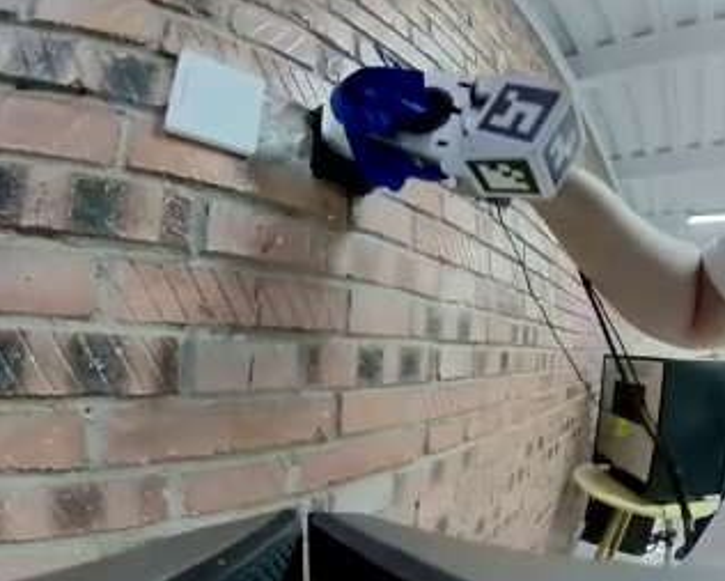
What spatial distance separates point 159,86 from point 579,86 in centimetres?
238.7

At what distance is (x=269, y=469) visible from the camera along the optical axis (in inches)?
12.21

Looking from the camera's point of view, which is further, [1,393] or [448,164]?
[448,164]

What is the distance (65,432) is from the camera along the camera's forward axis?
0.184 m

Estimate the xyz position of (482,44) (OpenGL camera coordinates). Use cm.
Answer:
(31.0, 60.2, -77.9)

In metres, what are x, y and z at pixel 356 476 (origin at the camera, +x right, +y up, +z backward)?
(-0.001, -0.232, -0.397)

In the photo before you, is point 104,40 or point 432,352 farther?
point 432,352

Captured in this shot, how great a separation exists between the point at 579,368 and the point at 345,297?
49.70 inches

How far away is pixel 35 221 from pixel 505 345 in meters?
0.777

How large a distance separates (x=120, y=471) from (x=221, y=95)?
0.348 metres

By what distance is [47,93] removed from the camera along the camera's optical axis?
189 millimetres

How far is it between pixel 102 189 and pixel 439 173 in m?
0.321

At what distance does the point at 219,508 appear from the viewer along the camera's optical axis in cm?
26.8

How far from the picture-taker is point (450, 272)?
56.4 cm

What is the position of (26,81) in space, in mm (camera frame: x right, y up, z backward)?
(-248, 178, -176)

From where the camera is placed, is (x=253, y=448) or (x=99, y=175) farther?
(x=253, y=448)

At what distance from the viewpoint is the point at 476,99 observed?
0.284m

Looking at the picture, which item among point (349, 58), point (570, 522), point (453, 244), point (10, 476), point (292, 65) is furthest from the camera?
point (570, 522)

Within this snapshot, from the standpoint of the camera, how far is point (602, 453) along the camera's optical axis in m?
1.241

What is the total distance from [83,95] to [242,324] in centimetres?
24.3

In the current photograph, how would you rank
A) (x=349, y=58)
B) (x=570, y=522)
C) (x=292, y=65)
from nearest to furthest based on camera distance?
(x=292, y=65) < (x=349, y=58) < (x=570, y=522)

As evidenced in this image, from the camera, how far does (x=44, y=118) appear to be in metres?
0.189

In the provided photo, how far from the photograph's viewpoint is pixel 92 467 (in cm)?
19.5
